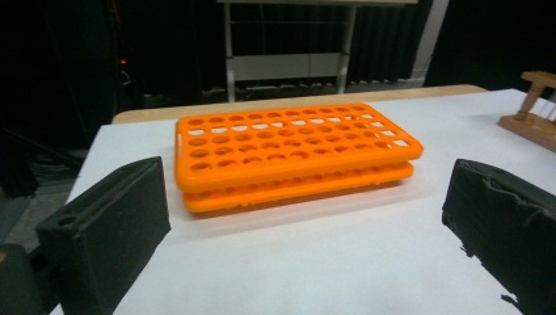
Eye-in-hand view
Quick question, how long is the orange rack?
A. 2.8 in
B. 5.2 in
C. 9.5 in
C
